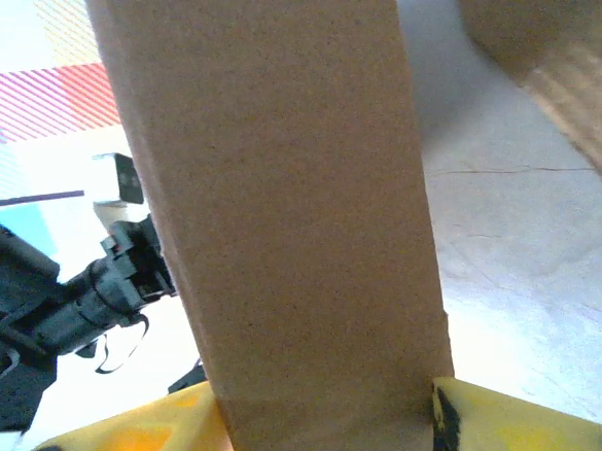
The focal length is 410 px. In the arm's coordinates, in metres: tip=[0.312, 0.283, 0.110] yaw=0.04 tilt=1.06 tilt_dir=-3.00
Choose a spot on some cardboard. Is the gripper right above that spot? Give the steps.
Cardboard: at (266, 111)
Going straight down, the gripper lands at: (331, 400)
Error right in the image ≈ -0.014 m
Error up in the image ≈ 0.063 m
Image right, in the arm's axes = (cos(yaw), sin(yaw)) = (cos(0.04), sin(0.04)) = (0.999, 0.040)
Image up, in the arm's axes = (-sin(yaw), cos(yaw)) = (-0.040, 0.999)
Move = error right × image right + error up × image up = -0.014 × (0.999, 0.040) + 0.063 × (-0.040, 0.999) = (-0.017, 0.062) m
Target = tip + move = (0.312, 0.283) + (-0.017, 0.062) = (0.295, 0.345) m
Distance to move = √((-0.017)² + 0.062²) = 0.064 m
Lined up (within 0.02 m)? 0.064 ≥ 0.02, so no
